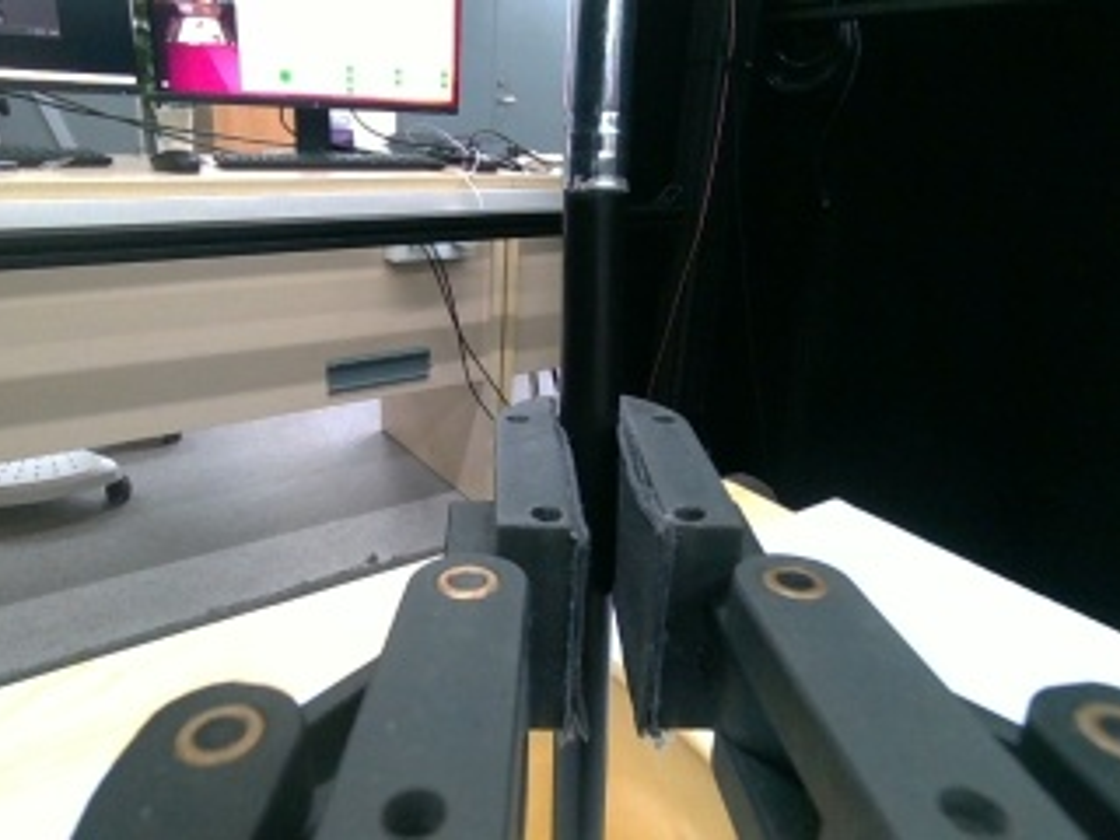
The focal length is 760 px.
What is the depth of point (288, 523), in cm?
170.2
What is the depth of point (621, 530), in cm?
9.3
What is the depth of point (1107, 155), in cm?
94.5
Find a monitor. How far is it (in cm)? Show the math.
Pixel: (309, 57)
Endpoints: (152, 75), (456, 75)
Span in the image = 456 - 152 = 304 px
Real span: about 61.3 cm
Distance from the camera = focal length * real span / span in the image = 760 * 61.3 / 304 = 153.2 cm
